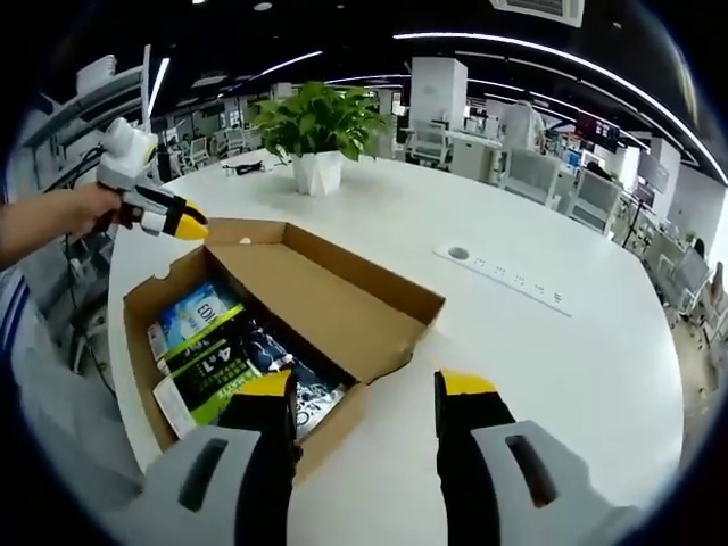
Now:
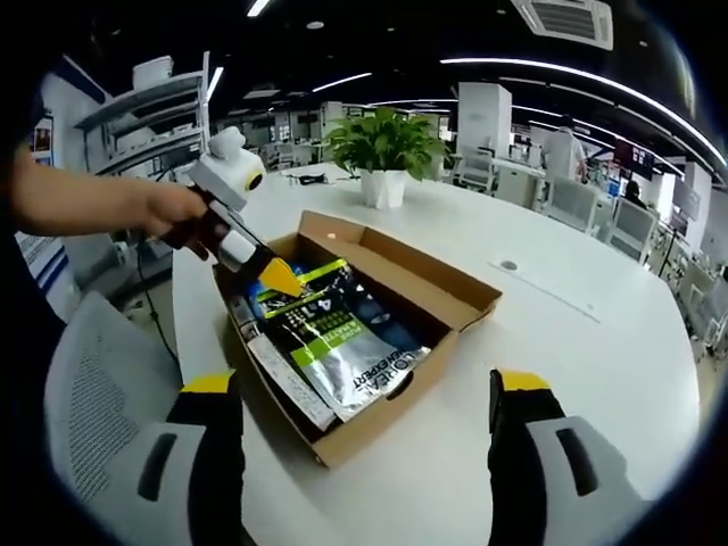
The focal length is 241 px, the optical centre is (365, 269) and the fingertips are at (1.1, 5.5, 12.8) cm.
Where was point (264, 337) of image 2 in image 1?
[170, 380]
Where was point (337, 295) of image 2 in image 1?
[237, 341]
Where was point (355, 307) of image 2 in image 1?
[253, 354]
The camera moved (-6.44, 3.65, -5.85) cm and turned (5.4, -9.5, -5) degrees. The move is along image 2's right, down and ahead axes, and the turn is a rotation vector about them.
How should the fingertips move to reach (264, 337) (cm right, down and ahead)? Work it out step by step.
In image 1: (170, 380)
Lens distortion: too large to triangulate
Depth ~ 22.5 cm
Right of the camera ~ -10.4 cm
Down from the camera ~ 7.0 cm
From the fingertips = (right, down, depth) - fingertips = (-10.4, 7.0, 22.5) - (1.1, 5.5, 12.8) = (-11.5, 1.5, 9.7) cm
Would closing now pinch that exact spot? no
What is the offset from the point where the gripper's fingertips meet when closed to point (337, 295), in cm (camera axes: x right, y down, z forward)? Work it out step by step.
In image 1: (237, 341)
Lens distortion: too large to triangulate
Depth ~ 25.8 cm
Right of the camera = (x - centre x) * depth / focal length = (337 - 365) * 25.8 / 241 = -3.0 cm
Down from the camera = (y - centre y) * depth / focal length = (295 - 269) * 25.8 / 241 = 2.8 cm
From the fingertips = (right, down, depth) - fingertips = (-3.0, 2.8, 25.8) - (1.1, 5.5, 12.8) = (-4.1, -2.7, 13.0) cm
Would closing now pinch that exact spot? no
